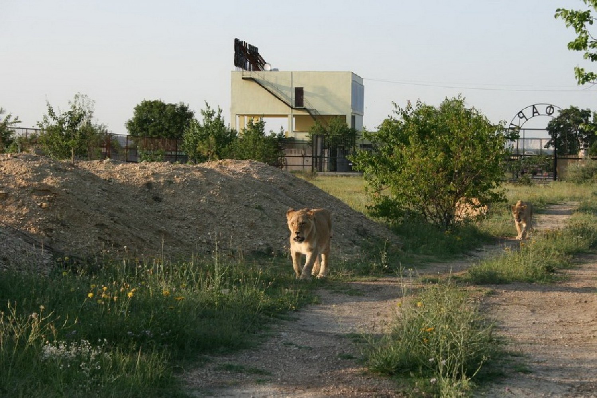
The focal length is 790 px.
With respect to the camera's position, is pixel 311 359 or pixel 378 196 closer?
pixel 311 359

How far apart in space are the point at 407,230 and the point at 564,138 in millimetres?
43262

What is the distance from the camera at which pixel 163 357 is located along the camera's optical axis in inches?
247

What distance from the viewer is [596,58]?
11023 millimetres

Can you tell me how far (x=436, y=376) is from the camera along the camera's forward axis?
5820 mm

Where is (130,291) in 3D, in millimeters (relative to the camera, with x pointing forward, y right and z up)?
(7848, -1664, -916)

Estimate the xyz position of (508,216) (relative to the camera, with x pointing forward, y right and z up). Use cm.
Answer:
(2188, 579, -48)

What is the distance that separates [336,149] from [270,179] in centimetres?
3780

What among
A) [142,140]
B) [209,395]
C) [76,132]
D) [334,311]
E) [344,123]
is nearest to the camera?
[209,395]

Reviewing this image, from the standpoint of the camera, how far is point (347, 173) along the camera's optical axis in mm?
50781

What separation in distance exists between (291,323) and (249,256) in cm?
466

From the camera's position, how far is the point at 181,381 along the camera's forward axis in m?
5.97

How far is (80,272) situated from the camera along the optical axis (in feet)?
30.4

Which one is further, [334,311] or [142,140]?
[142,140]

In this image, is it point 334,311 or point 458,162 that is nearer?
point 334,311

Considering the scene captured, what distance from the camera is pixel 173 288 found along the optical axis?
27.1ft

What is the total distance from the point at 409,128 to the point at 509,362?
1190 cm

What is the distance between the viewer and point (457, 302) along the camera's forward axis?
25.5 feet

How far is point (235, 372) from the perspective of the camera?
6359 millimetres

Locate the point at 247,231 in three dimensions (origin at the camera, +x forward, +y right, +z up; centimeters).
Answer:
(1405, -91, -57)

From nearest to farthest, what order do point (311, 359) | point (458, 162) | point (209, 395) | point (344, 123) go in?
1. point (209, 395)
2. point (311, 359)
3. point (458, 162)
4. point (344, 123)

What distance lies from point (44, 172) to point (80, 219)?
5.33 feet

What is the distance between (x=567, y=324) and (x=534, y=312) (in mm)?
678
